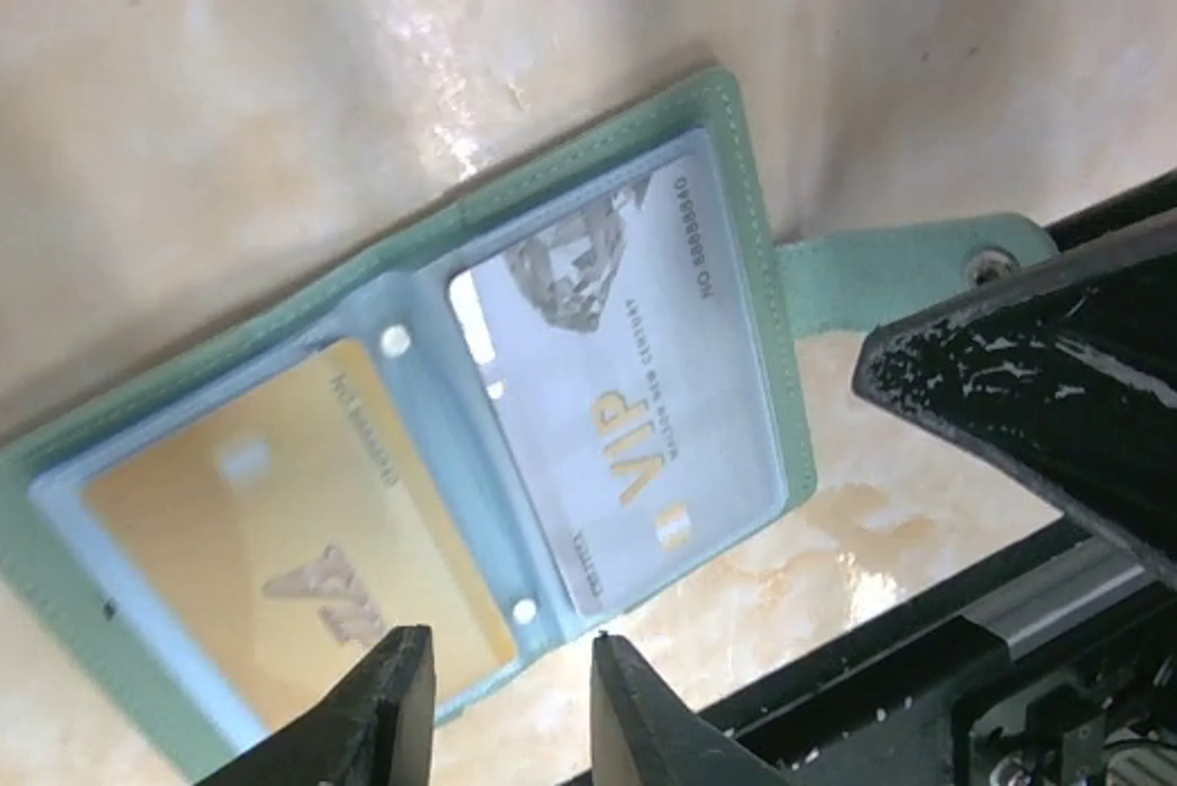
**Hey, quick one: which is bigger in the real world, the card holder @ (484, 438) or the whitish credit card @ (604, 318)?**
The card holder

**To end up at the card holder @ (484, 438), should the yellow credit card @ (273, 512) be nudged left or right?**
Right

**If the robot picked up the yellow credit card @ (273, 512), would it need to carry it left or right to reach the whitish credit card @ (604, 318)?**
Right

